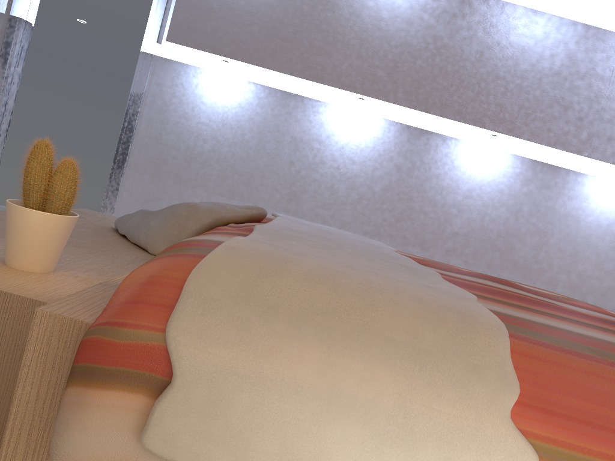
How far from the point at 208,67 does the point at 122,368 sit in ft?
11.0

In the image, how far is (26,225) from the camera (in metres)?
1.08

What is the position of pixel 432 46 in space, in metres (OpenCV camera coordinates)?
(0.82, -1.21, 3.49)

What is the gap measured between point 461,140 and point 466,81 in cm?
43

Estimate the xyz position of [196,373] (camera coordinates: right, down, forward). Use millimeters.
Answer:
(-138, 179, 666)

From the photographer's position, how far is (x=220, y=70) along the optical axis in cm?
372

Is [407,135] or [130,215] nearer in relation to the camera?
[130,215]

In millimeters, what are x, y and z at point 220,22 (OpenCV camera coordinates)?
(-571, -1360, 3481)

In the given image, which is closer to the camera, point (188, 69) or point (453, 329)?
point (453, 329)

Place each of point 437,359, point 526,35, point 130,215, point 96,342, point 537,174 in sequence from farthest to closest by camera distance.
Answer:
point 537,174 → point 526,35 → point 130,215 → point 437,359 → point 96,342

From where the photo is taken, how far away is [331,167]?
148 inches

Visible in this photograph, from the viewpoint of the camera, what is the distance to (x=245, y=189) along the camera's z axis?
3760 millimetres

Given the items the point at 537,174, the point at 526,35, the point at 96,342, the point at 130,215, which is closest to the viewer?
the point at 96,342

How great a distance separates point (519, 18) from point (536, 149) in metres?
0.88

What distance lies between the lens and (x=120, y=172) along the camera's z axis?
12.3 feet

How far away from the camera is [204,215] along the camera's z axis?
1.77 metres

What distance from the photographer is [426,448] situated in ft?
2.22

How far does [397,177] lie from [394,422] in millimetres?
3185

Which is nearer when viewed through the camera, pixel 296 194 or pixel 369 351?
pixel 369 351

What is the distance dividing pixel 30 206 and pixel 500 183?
3.30 m

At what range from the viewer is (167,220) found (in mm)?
1758

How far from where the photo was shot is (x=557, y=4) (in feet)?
11.4

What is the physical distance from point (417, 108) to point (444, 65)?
0.33 m
